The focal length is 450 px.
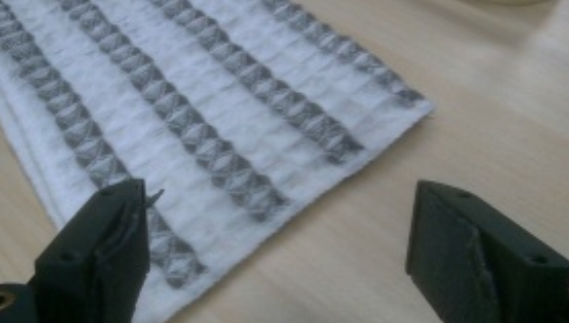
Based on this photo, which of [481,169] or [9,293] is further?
[481,169]

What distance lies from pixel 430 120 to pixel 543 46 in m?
0.069

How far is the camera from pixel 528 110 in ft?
0.617

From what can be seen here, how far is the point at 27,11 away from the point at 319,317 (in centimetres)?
21.1

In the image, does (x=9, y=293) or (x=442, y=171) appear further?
(x=442, y=171)

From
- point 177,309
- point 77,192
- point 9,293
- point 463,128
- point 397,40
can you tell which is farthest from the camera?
point 397,40

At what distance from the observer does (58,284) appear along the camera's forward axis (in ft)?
0.205

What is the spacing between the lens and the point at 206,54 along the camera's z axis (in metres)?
0.206

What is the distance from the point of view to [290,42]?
20.9cm

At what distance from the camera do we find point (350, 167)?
0.170 m

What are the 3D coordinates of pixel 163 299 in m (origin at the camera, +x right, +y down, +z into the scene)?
(-0.039, 0.045, 0.140)

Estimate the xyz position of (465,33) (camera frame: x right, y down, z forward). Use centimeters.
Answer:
(8.1, -5.8, 21.4)

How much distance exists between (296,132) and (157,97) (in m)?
0.063

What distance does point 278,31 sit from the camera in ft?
0.700

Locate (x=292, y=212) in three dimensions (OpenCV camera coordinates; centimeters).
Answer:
(0.3, 1.8, 16.0)

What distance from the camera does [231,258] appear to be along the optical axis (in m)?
0.149

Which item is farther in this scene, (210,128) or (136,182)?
(210,128)

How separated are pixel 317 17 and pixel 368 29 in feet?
0.082

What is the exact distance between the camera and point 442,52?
20.7 centimetres

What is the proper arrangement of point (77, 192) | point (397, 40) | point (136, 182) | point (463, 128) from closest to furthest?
point (136, 182), point (77, 192), point (463, 128), point (397, 40)

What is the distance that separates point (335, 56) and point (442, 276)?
131mm

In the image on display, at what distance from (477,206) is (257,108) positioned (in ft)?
0.374

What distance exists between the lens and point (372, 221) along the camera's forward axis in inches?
6.24
